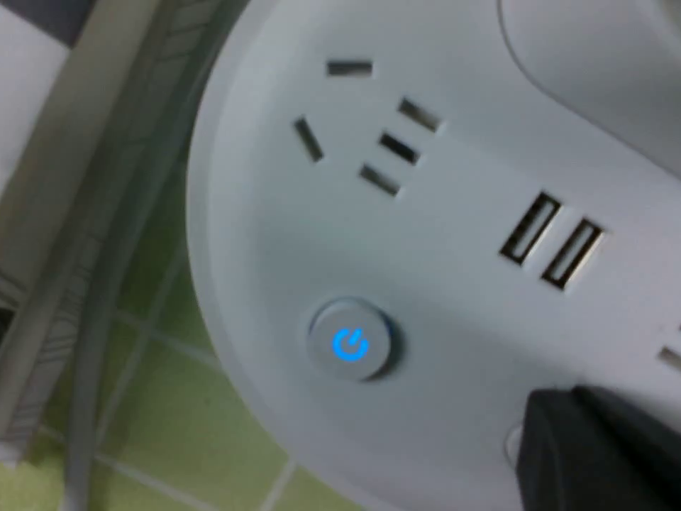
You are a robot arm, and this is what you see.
> From the camera's point of view, is the half-hidden button at [515, 443] or the point at [30, 373] farther away?
The point at [30, 373].
> Check: the blue-glowing power button at [350, 345] nearer than 3 inches to camera?
No.
> Depth of the point at [131, 238] from the viewer? Round it. Write numbers in words.
Six inches.
> Give me the depth of the point at [579, 385]. Round it. Write numbers in words.
Five inches.
> Under 7 inches from the camera, the point at [421, 24]?
Yes.
> Which one is closer up, the point at [86, 485] or the point at [413, 201]?
The point at [413, 201].
> How far does the half-hidden button at [515, 443] sit from the point at [86, 485]? Round it. Write numbers in words.
Four inches.
